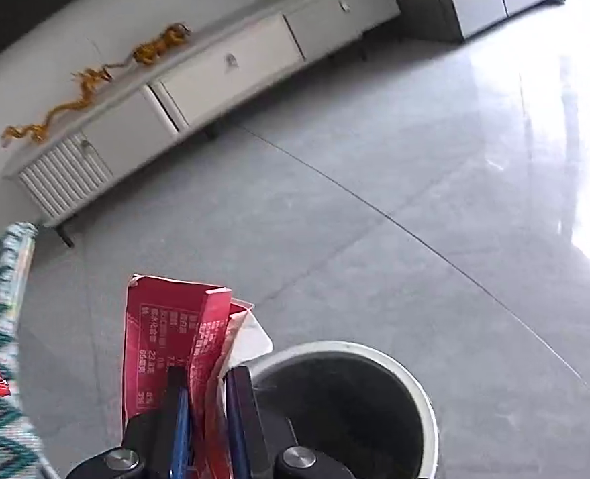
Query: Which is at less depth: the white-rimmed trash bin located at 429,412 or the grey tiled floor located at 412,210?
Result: The white-rimmed trash bin, I think.
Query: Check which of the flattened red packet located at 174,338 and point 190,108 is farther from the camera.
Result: I'd go with point 190,108.
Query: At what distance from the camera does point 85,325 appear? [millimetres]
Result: That's 1067 mm.
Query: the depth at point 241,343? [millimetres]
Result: About 120 mm.
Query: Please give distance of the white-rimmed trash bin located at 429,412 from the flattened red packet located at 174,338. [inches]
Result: Somewhere around 12.4 in.
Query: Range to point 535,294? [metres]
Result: Depth: 0.679 m.
